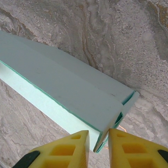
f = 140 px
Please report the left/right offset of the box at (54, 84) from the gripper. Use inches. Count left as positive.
1.4
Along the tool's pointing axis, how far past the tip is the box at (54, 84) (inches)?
1.3
